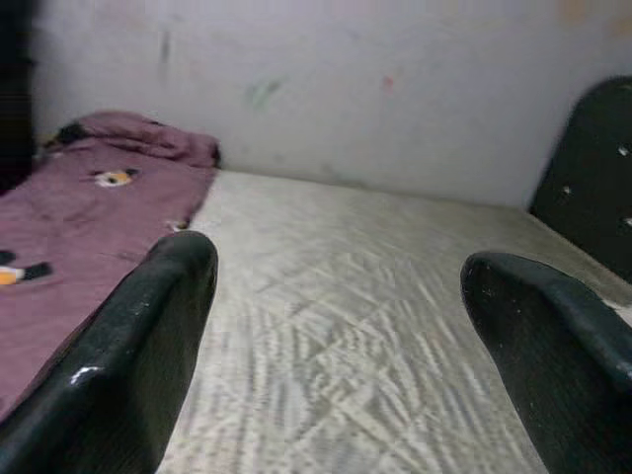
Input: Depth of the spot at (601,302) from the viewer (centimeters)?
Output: That's 6.8 cm.
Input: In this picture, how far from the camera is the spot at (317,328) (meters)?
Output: Roughly 0.752 m from the viewpoint.
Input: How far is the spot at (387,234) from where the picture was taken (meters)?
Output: 1.186 m.
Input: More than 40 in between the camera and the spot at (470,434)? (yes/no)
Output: no
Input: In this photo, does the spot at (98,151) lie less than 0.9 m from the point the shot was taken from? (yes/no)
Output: no
